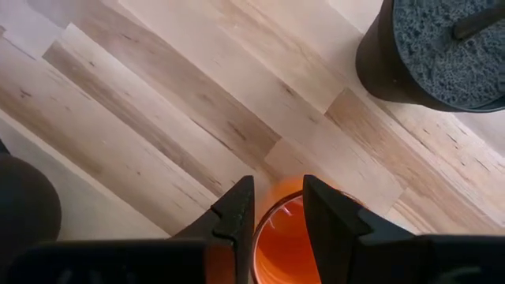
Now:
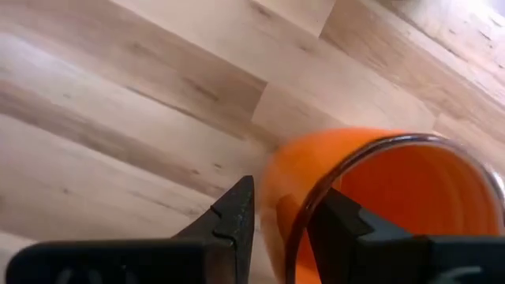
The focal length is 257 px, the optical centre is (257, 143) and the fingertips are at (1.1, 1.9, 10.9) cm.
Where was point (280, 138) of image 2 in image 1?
[281, 175]
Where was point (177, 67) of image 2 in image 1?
[226, 114]
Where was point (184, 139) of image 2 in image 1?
[217, 159]
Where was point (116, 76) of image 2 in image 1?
[187, 111]
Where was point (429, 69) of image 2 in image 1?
[403, 153]
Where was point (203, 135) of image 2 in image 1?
[230, 160]
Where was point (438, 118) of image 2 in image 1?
[404, 191]
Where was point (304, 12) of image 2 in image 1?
[316, 96]
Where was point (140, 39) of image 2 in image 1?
[208, 93]
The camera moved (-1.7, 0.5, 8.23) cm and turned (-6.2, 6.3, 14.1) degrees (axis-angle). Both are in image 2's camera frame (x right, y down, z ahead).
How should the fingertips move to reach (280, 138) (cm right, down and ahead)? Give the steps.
In image 1: (281, 175)
Lens distortion: small
Corrected for the turn = (281, 175) rotated by (6.2, -6.3, -14.1) degrees = (256, 144)
Shift in x = 256 − 280 = -24 px
Pixels from centre = 256 − 257 = -1 px
Depth = (focal length × move right − pixels from centre × move ahead) / shift = (257 × (-1.7) − (-1) × 8.23) / (-24) = (-436.9 − (-8.23)) / (-24) = -428.67 / (-24) = 17.9 cm
Right of the camera = (x − centre x) × depth / focal length = (280 − 257) × 17.9 / 257 = 1.6 cm
Down from the camera = (y − centre y) × depth / focal length = (138 − 143) × 17.9 / 257 = -0.3 cm
From the fingertips = (right, down, depth) − fingertips = (1.6, -0.3, 17.9) − (1.1, 1.9, 10.9) = (0.5, -2.2, 7.0) cm
Between the fingers? no
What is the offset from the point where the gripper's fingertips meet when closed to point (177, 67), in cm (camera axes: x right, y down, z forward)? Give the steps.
In image 1: (226, 114)
Lens distortion: small
Corrected for the turn = (226, 114) rotated by (6.2, -6.3, -14.1) degrees = (186, 97)
Shift in y = 97 − 67 = 30 px
Pixels from centre = 97 − 143 = -46 px
Depth = (focal length × move down − pixels from centre × move ahead) / shift = (257 × 0.5 − (-46) × 8.23) / 30 = (128.5 − (-378.58)) / 30 = 507.08 / 30 = 16.9 cm
Right of the camera = (x − centre x) × depth / focal length = (177 − 257) × 16.9 / 257 = -5.3 cm
Down from the camera = (y − centre y) × depth / focal length = (67 − 143) × 16.9 / 257 = -5.0 cm
From the fingertips = (right, down, depth) − fingertips = (-5.3, -5.0, 16.9) − (1.1, 1.9, 10.9) = (-6.4, -6.9, 6.0) cm
Between the fingers? no
